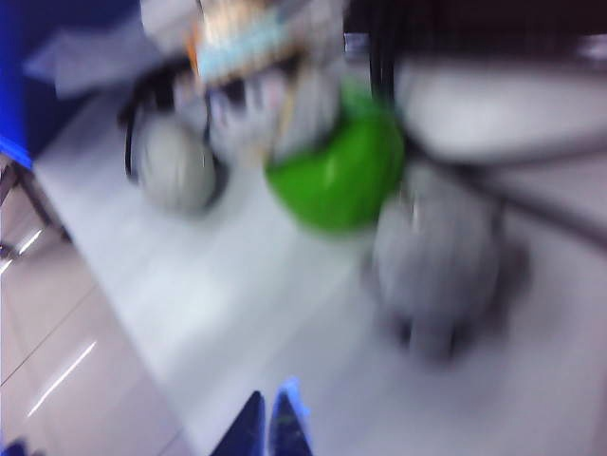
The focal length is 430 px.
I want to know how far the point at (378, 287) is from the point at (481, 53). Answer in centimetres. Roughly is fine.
15 cm.
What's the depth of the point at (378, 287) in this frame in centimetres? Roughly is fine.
24 cm.
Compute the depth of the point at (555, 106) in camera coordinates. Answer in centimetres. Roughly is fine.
25 cm.
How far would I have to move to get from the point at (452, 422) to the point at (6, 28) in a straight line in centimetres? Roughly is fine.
42 cm.
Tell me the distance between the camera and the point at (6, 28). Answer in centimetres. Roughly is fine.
34 cm.
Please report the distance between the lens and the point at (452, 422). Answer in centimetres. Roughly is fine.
20 cm.
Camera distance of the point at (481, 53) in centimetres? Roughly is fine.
26 cm.
